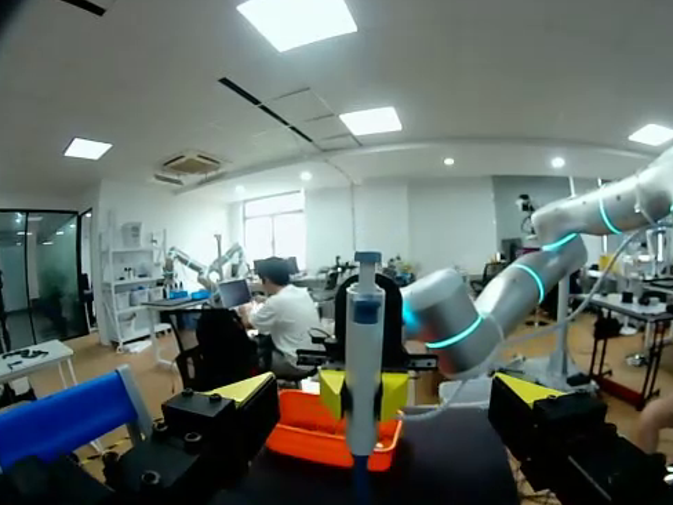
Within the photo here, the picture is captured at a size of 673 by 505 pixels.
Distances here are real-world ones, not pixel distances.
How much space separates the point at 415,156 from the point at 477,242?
2.022 meters

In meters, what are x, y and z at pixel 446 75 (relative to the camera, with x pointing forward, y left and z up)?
(2.023, -0.856, 1.526)

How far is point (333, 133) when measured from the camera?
11.090 feet

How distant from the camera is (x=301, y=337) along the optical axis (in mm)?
1863

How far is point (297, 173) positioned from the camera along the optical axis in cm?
465.3

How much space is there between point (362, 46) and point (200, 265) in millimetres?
2414

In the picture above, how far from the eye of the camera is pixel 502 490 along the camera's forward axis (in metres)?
0.306

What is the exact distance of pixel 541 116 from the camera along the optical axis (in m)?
2.398

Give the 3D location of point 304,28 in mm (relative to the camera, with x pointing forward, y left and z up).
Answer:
(1460, 271, 1426)

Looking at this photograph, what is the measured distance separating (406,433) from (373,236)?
188.07 inches

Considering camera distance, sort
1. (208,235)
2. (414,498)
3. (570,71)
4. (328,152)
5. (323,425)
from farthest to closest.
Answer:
(208,235)
(328,152)
(570,71)
(323,425)
(414,498)

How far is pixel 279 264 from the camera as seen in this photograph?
2047mm

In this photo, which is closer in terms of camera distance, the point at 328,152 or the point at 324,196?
the point at 328,152

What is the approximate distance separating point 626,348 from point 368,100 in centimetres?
394.5

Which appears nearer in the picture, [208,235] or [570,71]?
[570,71]

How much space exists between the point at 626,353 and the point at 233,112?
15.918ft

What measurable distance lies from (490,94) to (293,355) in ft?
9.186

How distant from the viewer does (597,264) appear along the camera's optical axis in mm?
3641

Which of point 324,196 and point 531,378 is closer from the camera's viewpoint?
point 531,378

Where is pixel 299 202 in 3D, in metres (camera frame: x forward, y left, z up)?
(5.498, 0.706, 0.954)

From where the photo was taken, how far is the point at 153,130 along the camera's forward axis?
2540 millimetres

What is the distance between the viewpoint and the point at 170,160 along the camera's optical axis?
3.533 metres

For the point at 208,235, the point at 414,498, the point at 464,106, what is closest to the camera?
the point at 414,498
